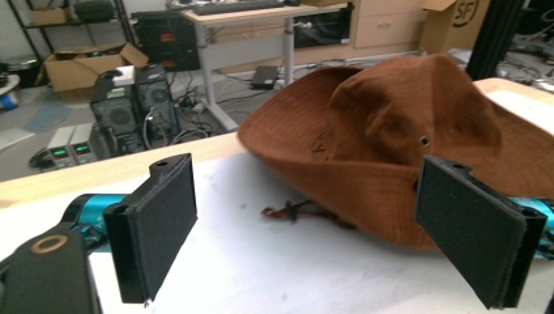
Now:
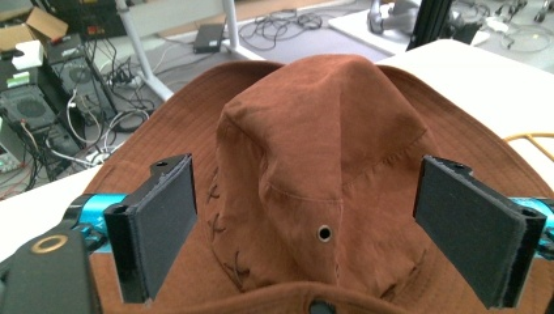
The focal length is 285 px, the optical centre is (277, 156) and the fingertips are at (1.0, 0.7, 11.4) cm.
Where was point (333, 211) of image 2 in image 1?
[430, 130]
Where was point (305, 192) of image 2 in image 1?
[411, 118]
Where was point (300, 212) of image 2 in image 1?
[408, 129]
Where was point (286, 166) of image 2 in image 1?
[398, 104]
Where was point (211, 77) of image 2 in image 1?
[312, 78]
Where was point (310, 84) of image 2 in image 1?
[409, 65]
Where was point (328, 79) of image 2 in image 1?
[422, 62]
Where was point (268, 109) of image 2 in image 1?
[381, 77]
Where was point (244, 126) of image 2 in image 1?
[360, 92]
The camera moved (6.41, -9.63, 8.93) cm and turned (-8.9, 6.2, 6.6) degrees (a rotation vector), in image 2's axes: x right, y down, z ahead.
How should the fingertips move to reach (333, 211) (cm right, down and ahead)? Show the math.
Match in image 1: (430, 130)
Lens distortion: small
Corrected for the turn = (430, 130) rotated by (8.9, -6.2, -6.6) degrees = (390, 71)
Parallax in y = 71 - 211 = -140 px
Pixels from centre = 71 - 156 = -85 px
Depth = (focal length × move down - pixels from centre × move ahead) / parallax = (285 × (-9.63) - (-85) × 8.93) / (-140) = (-2744.55 - (-759.05)) / (-140) = -1985.5 / (-140) = 14.2 cm
Right of the camera = (x - centre x) × depth / focal length = (333 - 277) × 14.2 / 285 = 2.8 cm
Down from the camera = (y - centre y) × depth / focal length = (211 - 156) × 14.2 / 285 = 2.7 cm
Offset = (right, down, depth) - fingertips = (2.8, 2.7, 14.2) - (1.0, 0.7, 11.4) = (1.8, 2.0, 2.8) cm
Would closing now pinch that exact spot? no
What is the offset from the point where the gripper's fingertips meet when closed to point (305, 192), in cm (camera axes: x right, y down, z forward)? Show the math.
Match in image 1: (411, 118)
Lens distortion: small
Corrected for the turn = (411, 118) rotated by (8.9, -6.2, -6.6) degrees = (372, 61)
Parallax in y = 61 - 192 = -131 px
Pixels from centre = 61 - 156 = -95 px
Depth = (focal length × move down - pixels from centre × move ahead) / parallax = (285 × (-9.63) - (-95) × 8.93) / (-131) = (-2744.55 - (-848.35)) / (-131) = -1896.2 / (-131) = 14.5 cm
Right of the camera = (x - centre x) × depth / focal length = (305 - 277) × 14.5 / 285 = 1.4 cm
Down from the camera = (y - centre y) × depth / focal length = (192 - 156) × 14.5 / 285 = 1.8 cm
Offset = (right, down, depth) - fingertips = (1.4, 1.8, 14.5) - (1.0, 0.7, 11.4) = (0.4, 1.1, 3.1) cm
Would closing now pinch that exact spot? no
